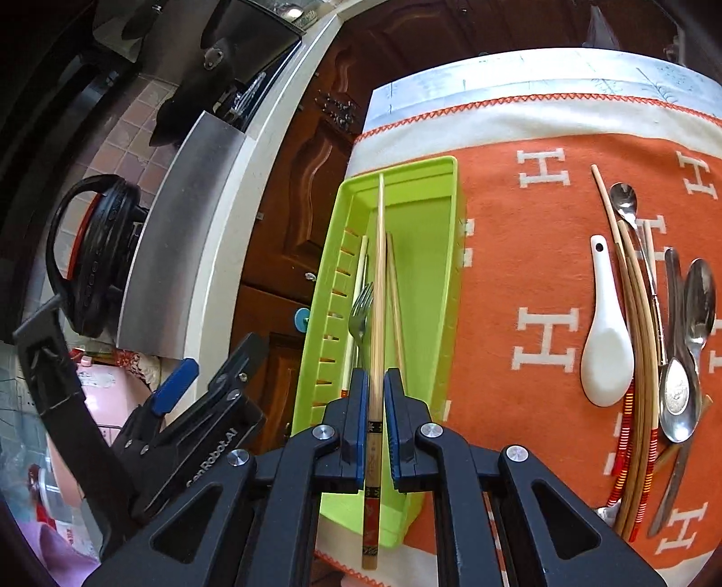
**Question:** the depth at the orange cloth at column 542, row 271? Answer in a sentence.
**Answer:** The camera is separated from the orange cloth at column 542, row 271 by 17.7 centimeters.

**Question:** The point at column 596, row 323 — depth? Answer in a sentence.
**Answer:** From where the picture was taken, the point at column 596, row 323 is about 13.7 centimeters away.

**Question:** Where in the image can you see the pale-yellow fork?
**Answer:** I can't spot any pale-yellow fork.

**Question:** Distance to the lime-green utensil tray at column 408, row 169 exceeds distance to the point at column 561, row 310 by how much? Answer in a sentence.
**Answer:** The extra depth of the lime-green utensil tray at column 408, row 169 over the point at column 561, row 310 is 5.0 centimeters.

